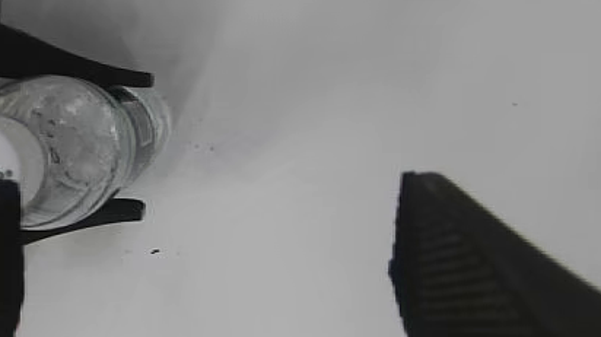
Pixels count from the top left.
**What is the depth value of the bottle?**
About 0.260 m from the camera.

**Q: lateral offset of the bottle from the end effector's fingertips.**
Close to 0.048 m to the left.

